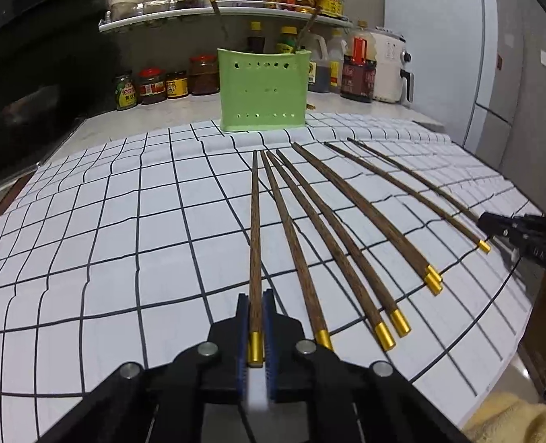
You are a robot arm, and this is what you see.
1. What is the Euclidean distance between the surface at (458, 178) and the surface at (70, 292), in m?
Approx. 0.475 metres.
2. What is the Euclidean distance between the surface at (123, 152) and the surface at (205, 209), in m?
Approx. 0.209 metres.
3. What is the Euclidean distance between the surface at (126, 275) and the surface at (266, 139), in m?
Approx. 0.248 metres.
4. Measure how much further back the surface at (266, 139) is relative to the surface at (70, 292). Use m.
Approx. 0.201 metres.
